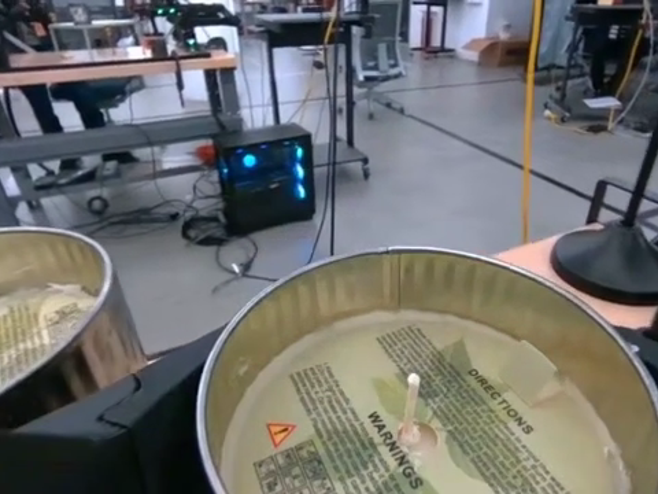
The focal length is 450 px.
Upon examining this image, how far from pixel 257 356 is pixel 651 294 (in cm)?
21.4

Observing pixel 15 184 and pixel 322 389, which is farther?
pixel 15 184

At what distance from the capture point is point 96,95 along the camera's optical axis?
2.46 meters

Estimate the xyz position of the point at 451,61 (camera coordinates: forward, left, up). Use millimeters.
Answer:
(5709, -1613, 2426)

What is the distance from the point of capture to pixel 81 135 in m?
2.16

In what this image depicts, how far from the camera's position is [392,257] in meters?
0.12

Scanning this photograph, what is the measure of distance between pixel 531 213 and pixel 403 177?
0.85m

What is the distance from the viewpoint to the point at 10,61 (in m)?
2.08

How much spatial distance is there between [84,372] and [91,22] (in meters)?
2.63

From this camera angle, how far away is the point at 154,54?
2.20 m

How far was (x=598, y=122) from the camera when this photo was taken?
3574 millimetres

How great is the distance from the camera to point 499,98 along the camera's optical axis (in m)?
4.55

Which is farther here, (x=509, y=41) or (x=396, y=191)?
(x=509, y=41)

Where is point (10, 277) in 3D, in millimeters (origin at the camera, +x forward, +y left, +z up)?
(129, 88, -9)

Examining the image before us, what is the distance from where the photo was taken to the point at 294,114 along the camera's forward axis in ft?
10.97

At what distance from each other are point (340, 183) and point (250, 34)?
103.5 cm

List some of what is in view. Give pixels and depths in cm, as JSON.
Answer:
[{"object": "candle tin", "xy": [432, 378], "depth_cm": 10.2}]

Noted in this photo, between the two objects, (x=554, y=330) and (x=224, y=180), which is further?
(x=224, y=180)
